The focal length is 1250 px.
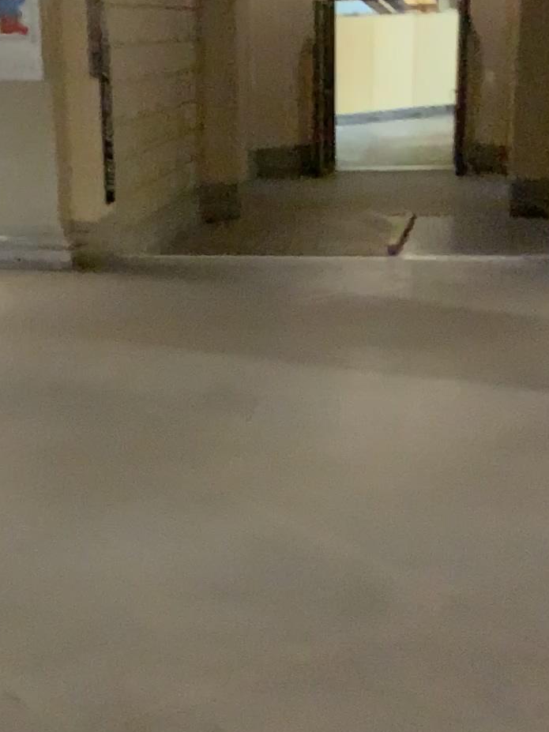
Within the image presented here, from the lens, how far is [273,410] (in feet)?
16.1

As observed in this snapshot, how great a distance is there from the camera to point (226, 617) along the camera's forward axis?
10.6 ft

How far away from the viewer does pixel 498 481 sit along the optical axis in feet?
13.7

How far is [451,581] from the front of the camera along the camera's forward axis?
344 cm

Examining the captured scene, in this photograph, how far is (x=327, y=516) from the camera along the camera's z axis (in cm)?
389

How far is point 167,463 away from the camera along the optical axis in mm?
4350

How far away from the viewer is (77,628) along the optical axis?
317cm

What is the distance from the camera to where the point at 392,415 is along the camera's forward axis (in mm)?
4835
